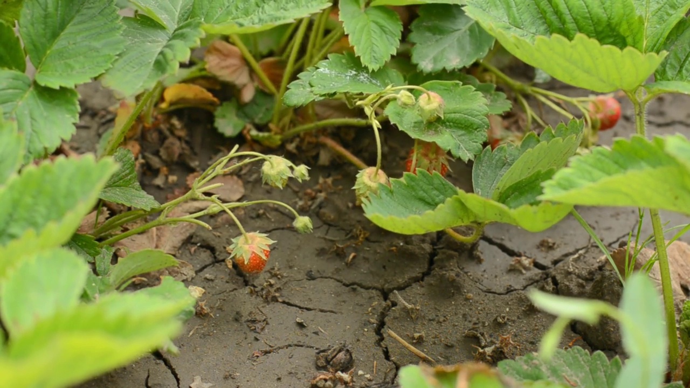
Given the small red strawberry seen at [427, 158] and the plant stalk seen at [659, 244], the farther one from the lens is the small red strawberry.
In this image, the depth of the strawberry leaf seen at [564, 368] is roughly 41.8 centimetres.
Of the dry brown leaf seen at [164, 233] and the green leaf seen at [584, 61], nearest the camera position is the green leaf.
